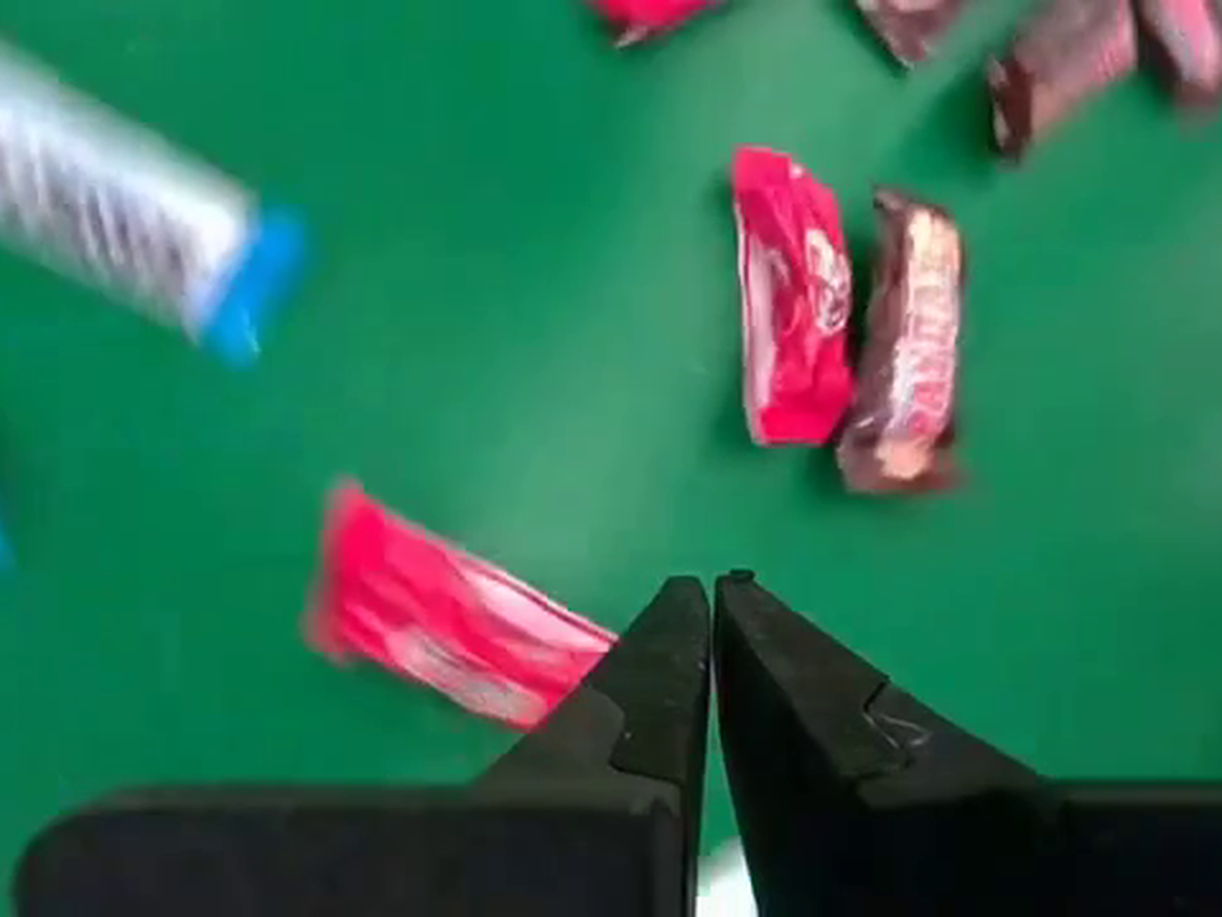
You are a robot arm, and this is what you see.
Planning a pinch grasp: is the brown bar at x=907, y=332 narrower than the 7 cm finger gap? Yes.
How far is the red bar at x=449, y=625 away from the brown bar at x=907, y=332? Going straight from the red bar at x=449, y=625 to the brown bar at x=907, y=332 covers 15 cm.
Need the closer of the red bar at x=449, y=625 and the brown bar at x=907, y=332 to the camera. Measured from the camera, the closer of the red bar at x=449, y=625 and the brown bar at x=907, y=332 is the red bar.
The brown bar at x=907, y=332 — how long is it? A ruler laid along the brown bar at x=907, y=332 would read about 9 cm.
